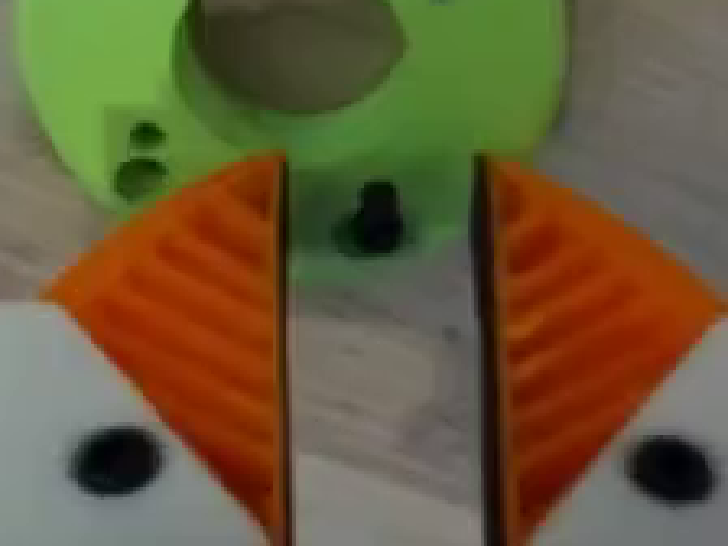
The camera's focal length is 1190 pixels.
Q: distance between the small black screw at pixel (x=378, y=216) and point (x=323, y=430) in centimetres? 6.7 centimetres.
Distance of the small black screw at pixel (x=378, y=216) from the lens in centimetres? 21.2 centimetres.
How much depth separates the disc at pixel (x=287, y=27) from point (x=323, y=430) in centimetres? 5.8 centimetres.
